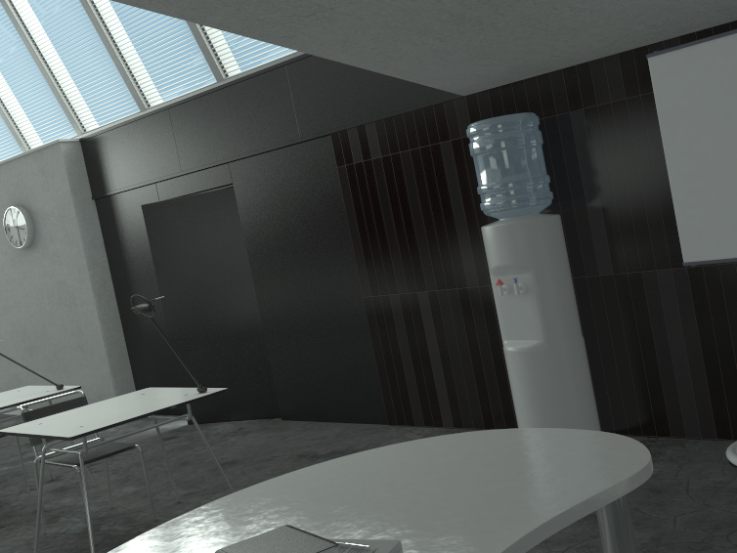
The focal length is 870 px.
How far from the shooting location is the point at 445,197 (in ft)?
17.1

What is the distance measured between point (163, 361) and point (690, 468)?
467cm

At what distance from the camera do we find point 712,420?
4429mm

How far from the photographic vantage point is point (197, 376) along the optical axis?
685cm

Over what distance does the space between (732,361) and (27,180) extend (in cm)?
628

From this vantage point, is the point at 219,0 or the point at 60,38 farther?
the point at 60,38

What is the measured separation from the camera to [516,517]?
1657mm

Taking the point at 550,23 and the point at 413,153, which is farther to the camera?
the point at 413,153

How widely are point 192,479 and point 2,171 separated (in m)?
4.48

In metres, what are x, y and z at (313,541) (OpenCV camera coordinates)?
(-0.10, 0.48, 1.56)

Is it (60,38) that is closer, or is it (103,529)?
(103,529)

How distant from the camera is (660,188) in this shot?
14.4ft

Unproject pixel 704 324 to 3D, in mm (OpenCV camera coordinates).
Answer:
(1653, 239, 4359)

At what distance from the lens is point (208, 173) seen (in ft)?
21.6

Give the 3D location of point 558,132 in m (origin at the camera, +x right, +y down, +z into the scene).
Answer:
(1.01, -0.77, 4.68)

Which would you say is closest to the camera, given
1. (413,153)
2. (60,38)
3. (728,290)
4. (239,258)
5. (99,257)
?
(728,290)

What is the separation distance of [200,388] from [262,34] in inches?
68.3

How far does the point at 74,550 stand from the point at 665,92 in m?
3.53

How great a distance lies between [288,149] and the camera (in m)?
6.01

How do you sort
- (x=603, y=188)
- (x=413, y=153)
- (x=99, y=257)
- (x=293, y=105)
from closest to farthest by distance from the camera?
(x=603, y=188), (x=413, y=153), (x=293, y=105), (x=99, y=257)

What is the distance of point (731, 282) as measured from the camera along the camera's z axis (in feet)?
13.9

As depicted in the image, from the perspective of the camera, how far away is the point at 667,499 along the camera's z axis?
372cm

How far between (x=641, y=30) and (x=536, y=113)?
787mm
